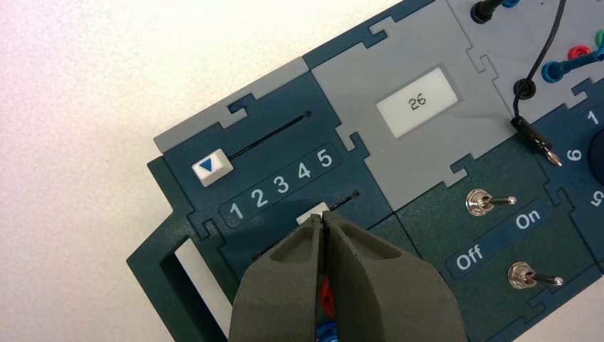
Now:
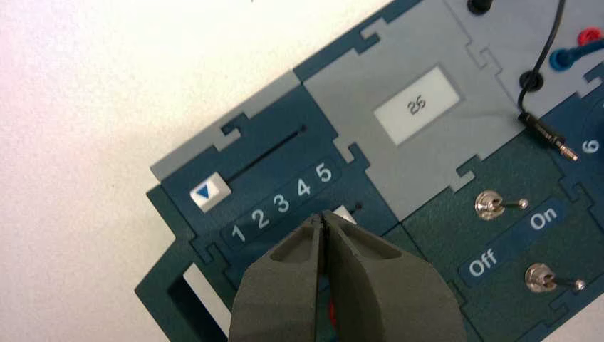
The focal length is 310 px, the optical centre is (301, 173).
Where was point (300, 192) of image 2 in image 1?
[301, 175]
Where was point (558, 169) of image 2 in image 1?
[543, 174]
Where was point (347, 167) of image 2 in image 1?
[347, 154]
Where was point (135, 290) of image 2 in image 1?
[127, 260]
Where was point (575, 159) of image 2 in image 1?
[560, 165]
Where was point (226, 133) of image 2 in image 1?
[232, 112]
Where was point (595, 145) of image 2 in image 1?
[578, 154]
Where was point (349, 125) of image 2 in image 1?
[352, 115]
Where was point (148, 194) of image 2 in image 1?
[149, 164]
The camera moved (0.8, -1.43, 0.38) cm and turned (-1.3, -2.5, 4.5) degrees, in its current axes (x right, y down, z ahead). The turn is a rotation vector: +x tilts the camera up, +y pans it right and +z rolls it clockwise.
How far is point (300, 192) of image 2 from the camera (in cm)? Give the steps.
Match in image 1: (301, 175)
Lens distortion: small
With the camera's turn undone = (301, 175) rotated by (1.3, 2.5, -4.5) degrees = (314, 167)
Disparity in y = 167 - 192 = -25 px
Pixels from centre = 167 - 173 = -6 px
Depth = (focal length * move down - pixels from centre * move ahead) / disparity = (310 * (-1.43) - (-6) * 0.38) / (-25) = (-443.3 - (-2.28)) / (-25) = -441.02 / (-25) = 17.6 cm
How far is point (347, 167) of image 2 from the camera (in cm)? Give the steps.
Match in image 1: (347, 154)
Lens distortion: small
With the camera's turn undone = (347, 154) rotated by (1.3, 2.5, -4.5) degrees = (359, 143)
Disparity in y = 143 - 167 = -24 px
Pixels from centre = 143 - 173 = -30 px
Depth = (focal length * move down - pixels from centre * move ahead) / disparity = (310 * (-1.43) - (-30) * 0.38) / (-24) = (-443.3 - (-11.4)) / (-24) = -431.9 / (-24) = 18.0 cm
